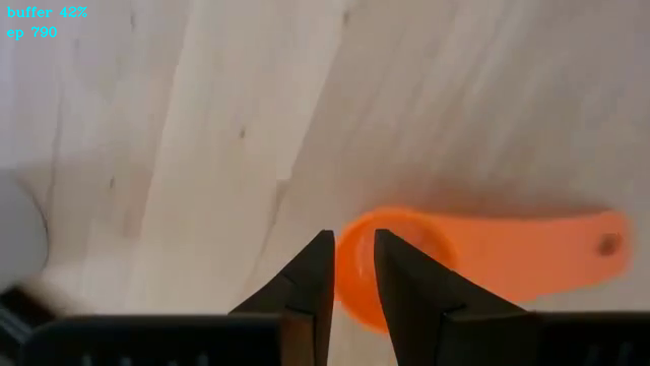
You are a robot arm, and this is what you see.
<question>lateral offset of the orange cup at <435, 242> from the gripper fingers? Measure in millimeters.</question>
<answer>The left-right offset of the orange cup at <435, 242> with respect to the end effector is 37 millimeters right.</answer>
